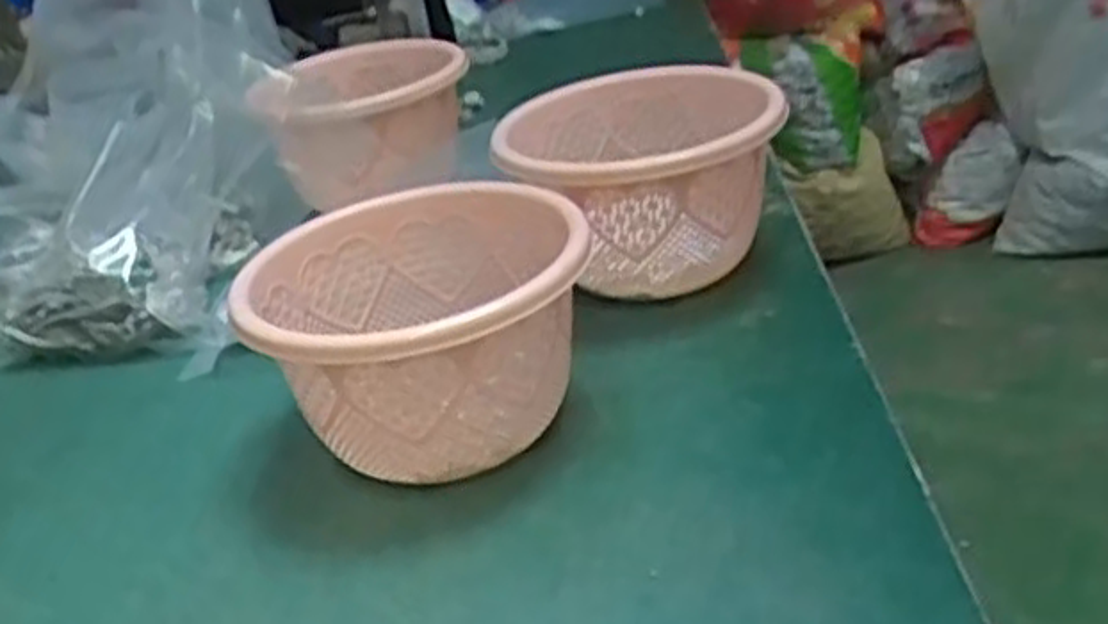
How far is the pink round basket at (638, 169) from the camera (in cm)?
59.3
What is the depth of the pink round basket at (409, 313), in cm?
47.8
